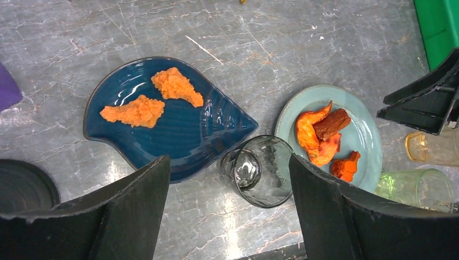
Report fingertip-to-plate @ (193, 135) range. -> 18.0 cm.
